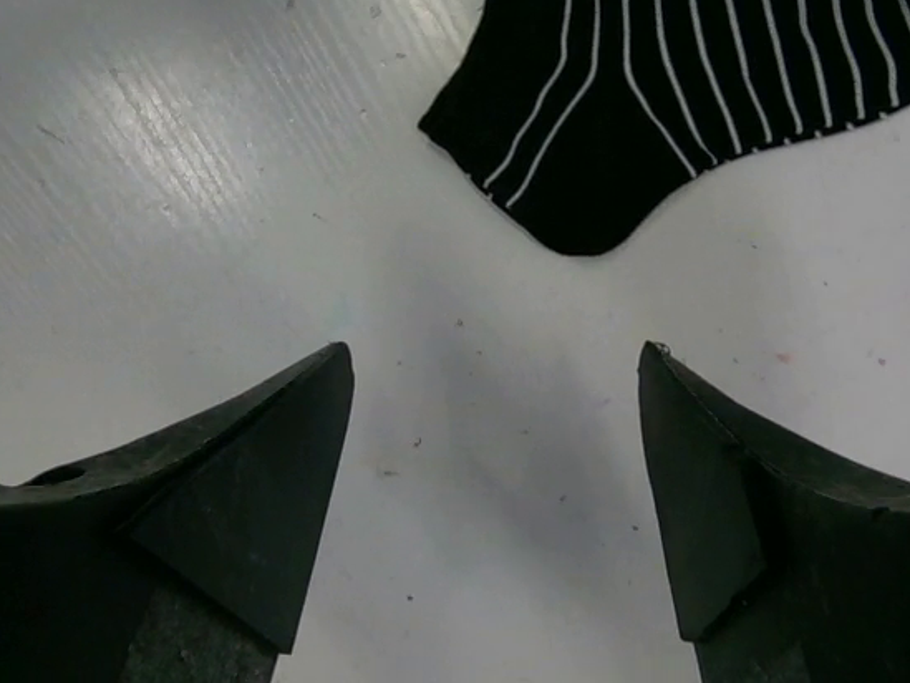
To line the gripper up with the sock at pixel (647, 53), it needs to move 46 mm to the right.
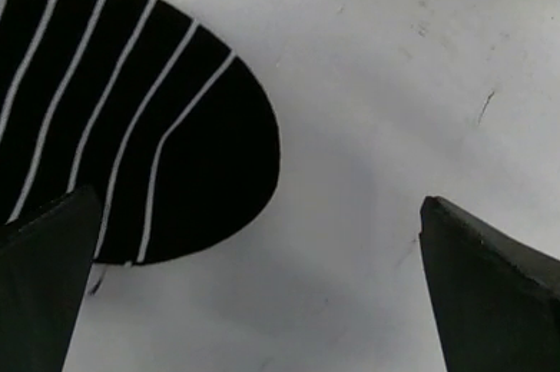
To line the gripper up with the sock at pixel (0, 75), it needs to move 73 mm to the left.
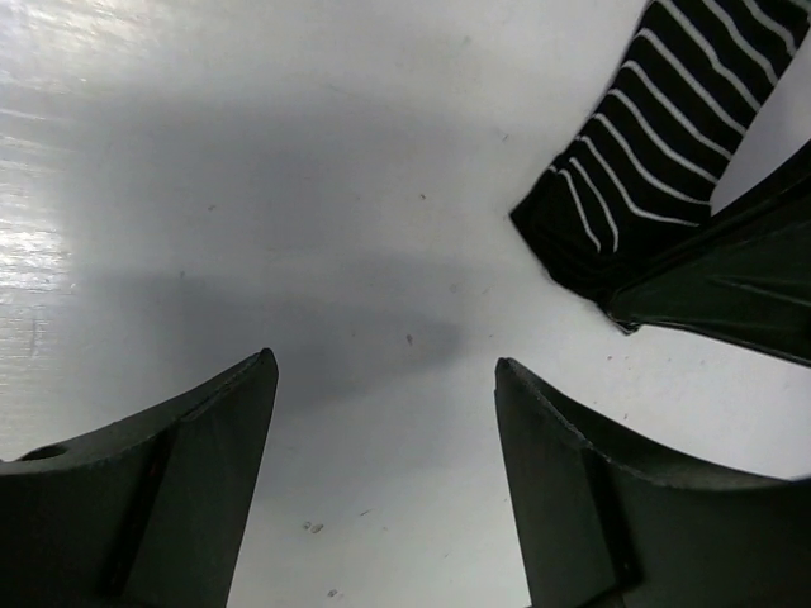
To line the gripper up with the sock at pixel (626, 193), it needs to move 91 mm to the right.
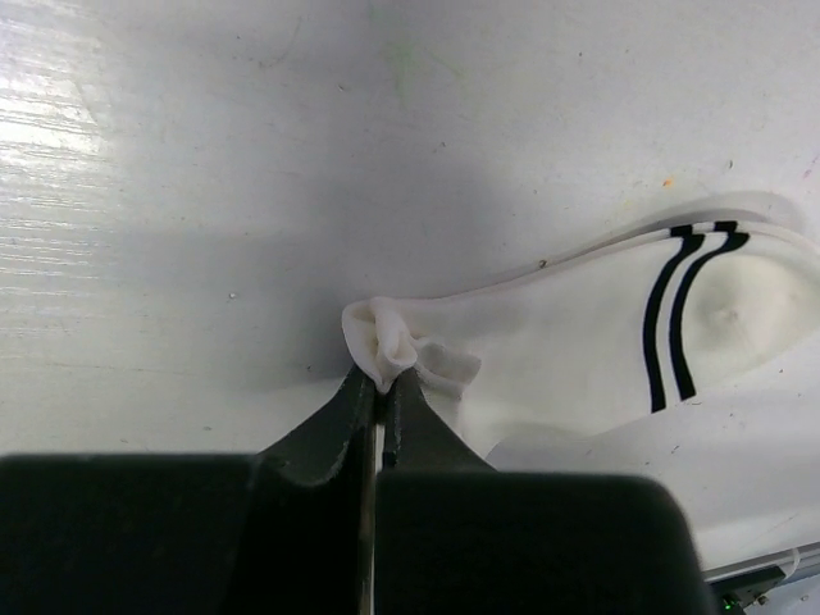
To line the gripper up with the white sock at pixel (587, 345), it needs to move 71 mm to the right.
